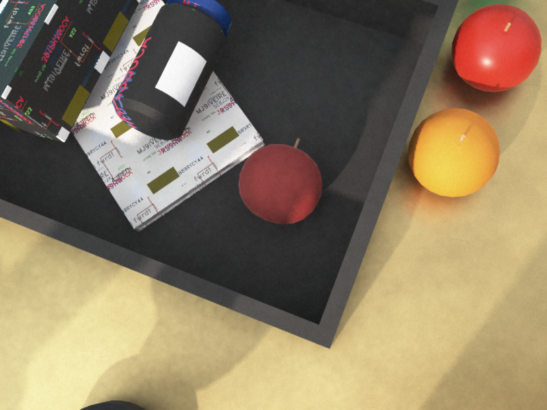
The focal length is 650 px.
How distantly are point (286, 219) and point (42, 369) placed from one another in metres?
0.252

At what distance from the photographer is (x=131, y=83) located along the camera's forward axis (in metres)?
0.524

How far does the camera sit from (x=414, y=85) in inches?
20.24

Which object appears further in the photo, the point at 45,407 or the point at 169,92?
the point at 45,407

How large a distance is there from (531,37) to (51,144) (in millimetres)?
431

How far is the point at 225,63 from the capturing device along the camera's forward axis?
610 mm

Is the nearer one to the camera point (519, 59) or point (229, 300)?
point (229, 300)

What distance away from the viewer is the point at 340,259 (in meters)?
0.562

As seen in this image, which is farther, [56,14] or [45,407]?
[45,407]

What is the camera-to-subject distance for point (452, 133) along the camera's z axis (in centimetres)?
51.1

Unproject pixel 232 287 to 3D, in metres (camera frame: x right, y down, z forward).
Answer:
(-0.036, 0.072, 0.566)

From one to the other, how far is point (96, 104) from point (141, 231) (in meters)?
0.125

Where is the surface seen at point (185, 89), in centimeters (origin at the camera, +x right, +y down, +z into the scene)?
(-7.2, -9.5, 53.2)

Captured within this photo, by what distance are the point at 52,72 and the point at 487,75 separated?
1.173 ft

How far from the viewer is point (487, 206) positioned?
1.851 feet

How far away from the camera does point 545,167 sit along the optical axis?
0.567 m

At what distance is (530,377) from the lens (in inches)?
20.94
